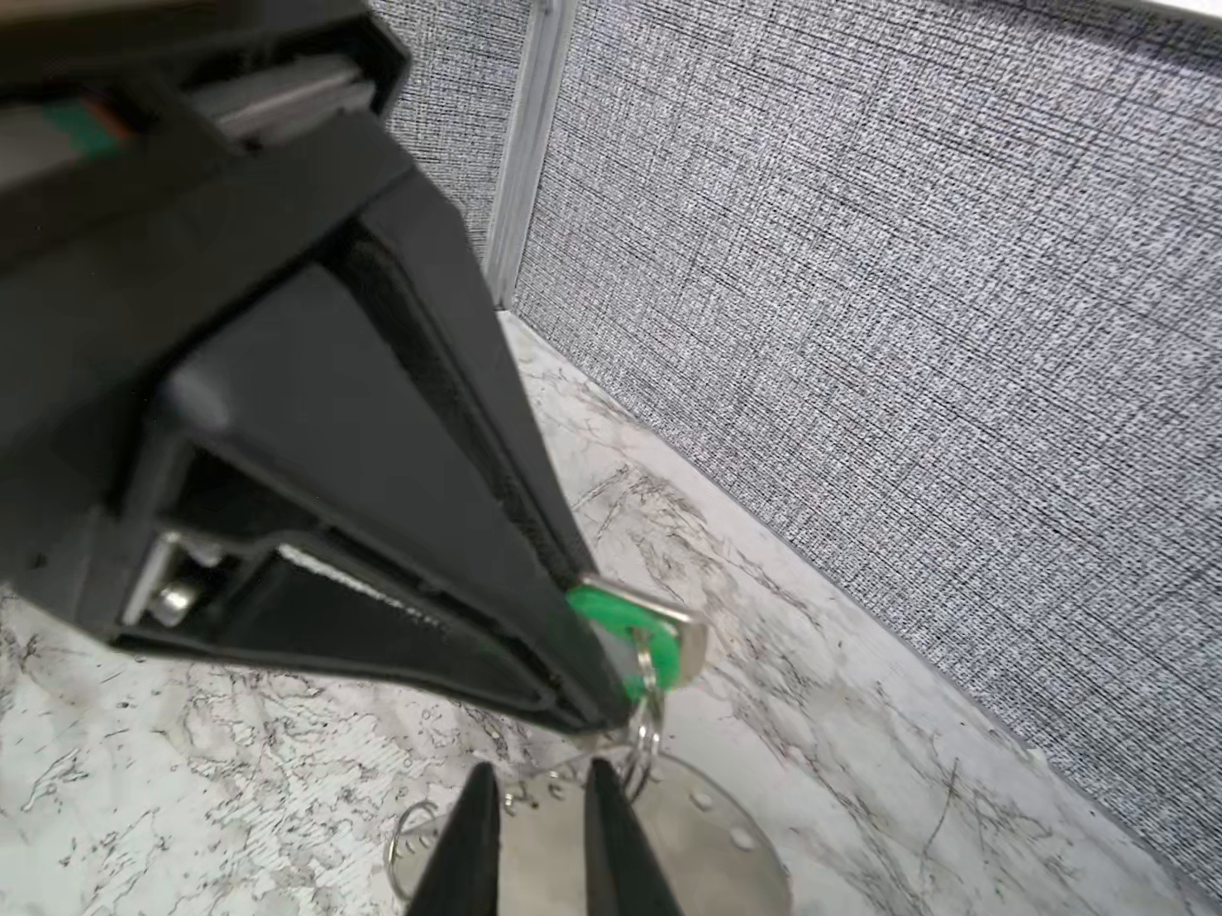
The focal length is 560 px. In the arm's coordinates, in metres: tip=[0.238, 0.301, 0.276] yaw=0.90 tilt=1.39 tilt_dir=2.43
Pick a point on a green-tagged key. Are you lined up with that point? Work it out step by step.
Green-tagged key: pixel (622, 630)
Going straight down, the gripper lands at: (541, 793)
Error right in the picture ≈ 0.005 m
Error up in the picture ≈ 0.010 m
Picture right, in the arm's axes = (cos(yaw), sin(yaw)) = (cos(0.90), sin(0.90)) = (0.622, 0.783)
Picture up, in the arm's axes = (-sin(yaw), cos(yaw)) = (-0.783, 0.622)
Move = error right × picture right + error up × picture up = 0.005 × (0.622, 0.783) + 0.010 × (-0.783, 0.622) = (-0.005, 0.010) m
Target = tip + move = (0.238, 0.301) + (-0.005, 0.010) = (0.233, 0.311) m
Distance to move = √((-0.005)² + 0.010²) = 0.011 m
Lined up (within 0.02 m)? 0.011 < 0.02, so yes
